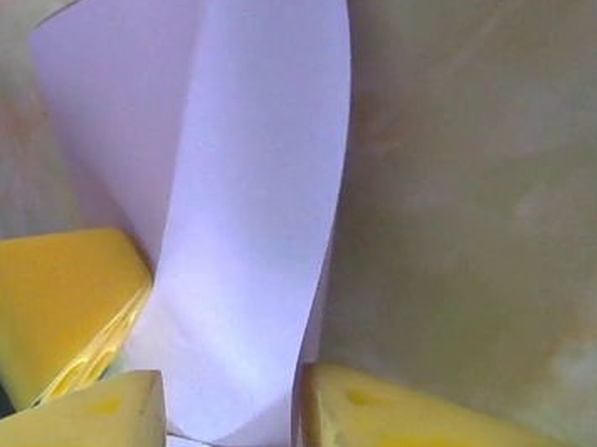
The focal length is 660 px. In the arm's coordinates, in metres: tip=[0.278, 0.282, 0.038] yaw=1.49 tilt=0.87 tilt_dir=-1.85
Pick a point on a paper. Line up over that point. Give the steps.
Paper: pixel (232, 157)
Where the gripper would land: (341, 332)
Gap right in the picture: about -0.022 m
Gap up in the picture: about 0.026 m
Picture right, in the arm's axes = (cos(yaw), sin(yaw)) = (cos(1.49), sin(1.49)) = (0.081, 0.997)
Picture up, in the arm's axes = (-sin(yaw), cos(yaw)) = (-0.997, 0.081)
Move = gap right * picture right + gap up * picture up = -0.022 * (0.081, 0.997) + 0.026 * (-0.997, 0.081) = (-0.028, -0.020) m
New position = tip + move = (0.278, 0.282) + (-0.028, -0.020) = (0.250, 0.262) m
Length of the move = sqrt((-0.028)^2 + (-0.020)^2) = 0.034 m
Lined up to begin with (within 0.02 m)? 0.034 >= 0.02, so no
